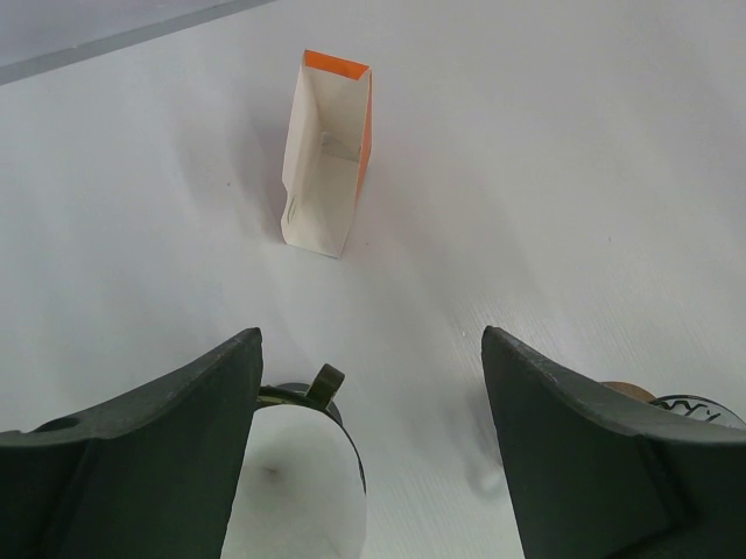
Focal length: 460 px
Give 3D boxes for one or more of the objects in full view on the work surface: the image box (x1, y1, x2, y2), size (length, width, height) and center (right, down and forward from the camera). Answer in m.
orange and white box: [281, 51, 372, 257], [0.118, 0.065, 0.133], [-0.041, -0.097, 0.398] m

